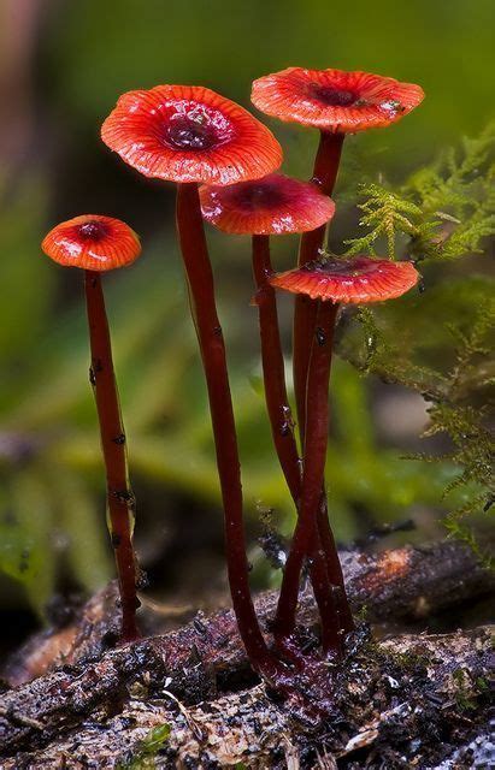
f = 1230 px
**Along the viewing direction, how far away is the small mushroom near (188, 163) (m)?**
about 0.077 metres

**Now find how far the small mushroom near (188, 163) is from the red mushroom cap near (190, 136). [m]**
about 0.005 metres

**Tell me: pixel (473, 434) or pixel (131, 123), which is nearer the camera?**
pixel (131, 123)

